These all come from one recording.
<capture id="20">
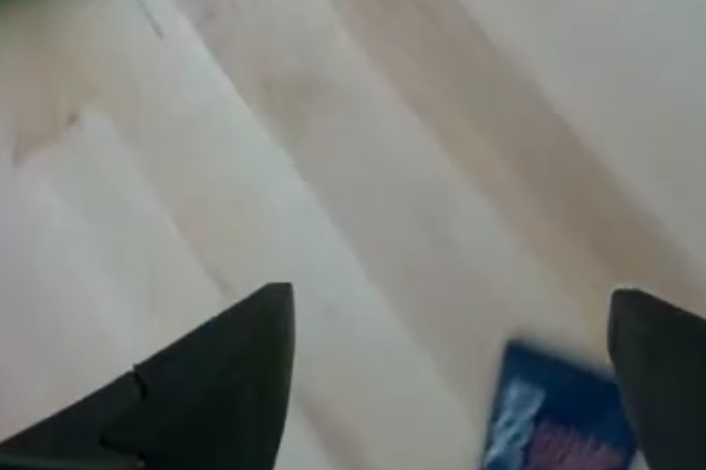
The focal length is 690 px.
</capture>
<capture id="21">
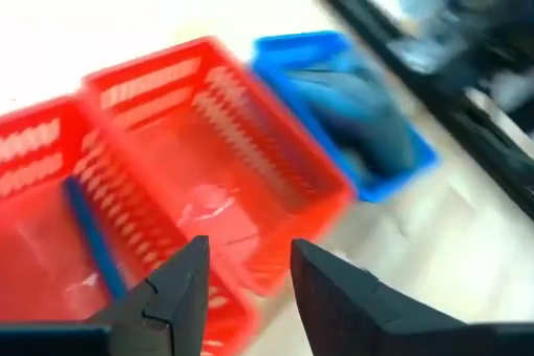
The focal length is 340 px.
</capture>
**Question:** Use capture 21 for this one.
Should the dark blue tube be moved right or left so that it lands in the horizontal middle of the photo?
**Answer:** right

